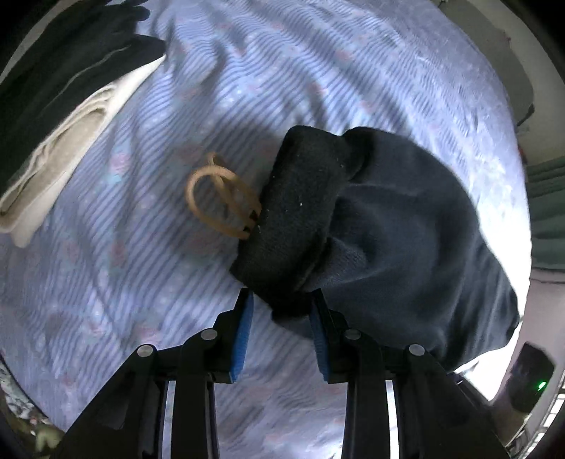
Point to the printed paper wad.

I don't see any printed paper wad in this image.

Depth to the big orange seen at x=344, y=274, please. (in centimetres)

I can't spot any big orange.

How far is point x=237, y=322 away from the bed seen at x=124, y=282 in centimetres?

Straight line: 10.5 cm.

